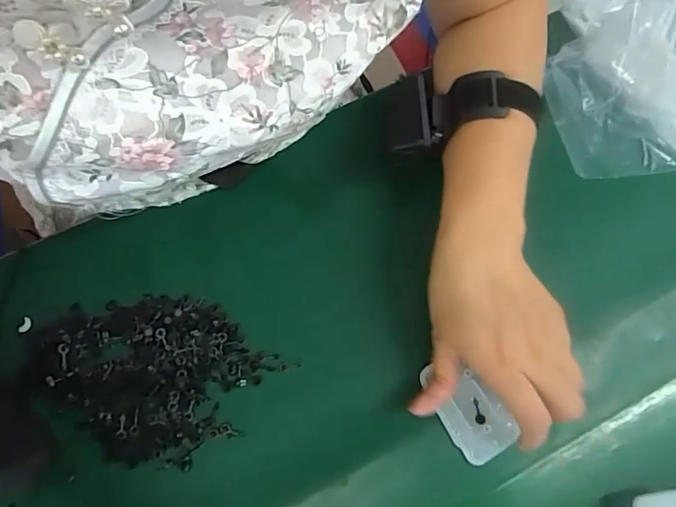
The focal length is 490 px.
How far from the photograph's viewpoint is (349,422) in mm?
331

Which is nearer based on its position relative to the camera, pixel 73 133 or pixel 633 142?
pixel 73 133

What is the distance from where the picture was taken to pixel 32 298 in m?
0.346

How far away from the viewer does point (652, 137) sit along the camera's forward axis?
387 millimetres

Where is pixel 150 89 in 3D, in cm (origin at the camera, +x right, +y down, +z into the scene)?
(-8.9, -7.8, 23.2)

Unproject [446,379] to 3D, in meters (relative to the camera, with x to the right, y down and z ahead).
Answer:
(0.068, 0.078, 0.301)

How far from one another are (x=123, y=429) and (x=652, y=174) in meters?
0.432

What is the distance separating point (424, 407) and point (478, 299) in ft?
0.250

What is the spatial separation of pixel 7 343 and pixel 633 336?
44.0 centimetres

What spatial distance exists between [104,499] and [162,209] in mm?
199

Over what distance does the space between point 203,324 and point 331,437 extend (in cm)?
11.8

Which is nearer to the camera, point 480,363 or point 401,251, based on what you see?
point 480,363

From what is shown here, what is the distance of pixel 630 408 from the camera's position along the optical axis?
33.5 cm

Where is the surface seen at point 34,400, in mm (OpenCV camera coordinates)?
(-203, 98, 325)

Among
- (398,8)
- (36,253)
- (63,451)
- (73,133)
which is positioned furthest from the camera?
(36,253)

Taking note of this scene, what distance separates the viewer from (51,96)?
8.26 inches

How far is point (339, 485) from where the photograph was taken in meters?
0.317

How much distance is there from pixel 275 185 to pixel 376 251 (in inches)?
3.70

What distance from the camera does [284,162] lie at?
1.237 ft

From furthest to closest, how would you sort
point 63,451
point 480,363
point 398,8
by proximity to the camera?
point 63,451, point 480,363, point 398,8

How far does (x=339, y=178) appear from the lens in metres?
0.372

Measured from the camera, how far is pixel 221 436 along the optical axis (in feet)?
1.064

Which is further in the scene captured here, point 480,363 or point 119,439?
point 119,439
